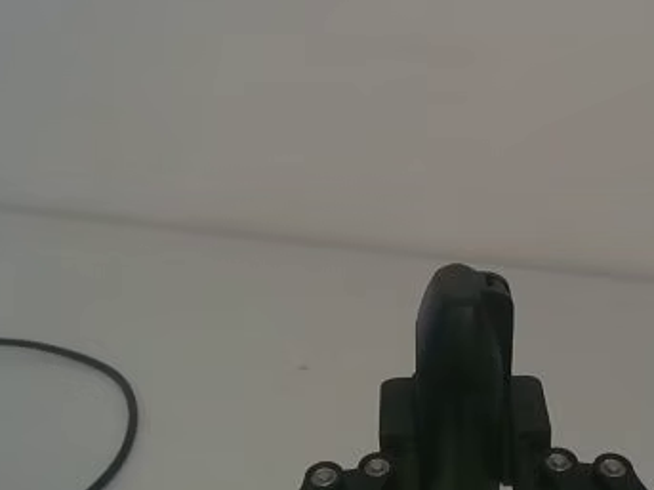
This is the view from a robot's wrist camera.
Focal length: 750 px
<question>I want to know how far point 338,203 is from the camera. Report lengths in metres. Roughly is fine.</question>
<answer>It's roughly 0.59 metres from the lens.</answer>
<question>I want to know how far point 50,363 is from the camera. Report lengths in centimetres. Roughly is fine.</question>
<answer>42 centimetres.</answer>
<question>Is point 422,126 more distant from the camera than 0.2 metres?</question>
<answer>yes</answer>
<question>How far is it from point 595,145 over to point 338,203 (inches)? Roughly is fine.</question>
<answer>My estimate is 8 inches.</answer>
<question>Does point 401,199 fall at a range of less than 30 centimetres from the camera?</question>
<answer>no</answer>
